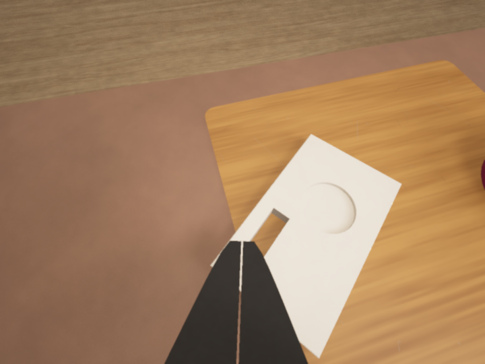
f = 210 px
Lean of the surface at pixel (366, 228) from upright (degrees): 90 degrees
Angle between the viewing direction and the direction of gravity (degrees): 25 degrees
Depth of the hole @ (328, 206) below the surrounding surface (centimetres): 0.3 cm
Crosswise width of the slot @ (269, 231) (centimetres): 1.4 cm
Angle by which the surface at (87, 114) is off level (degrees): 0 degrees
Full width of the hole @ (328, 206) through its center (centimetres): 4.0 cm
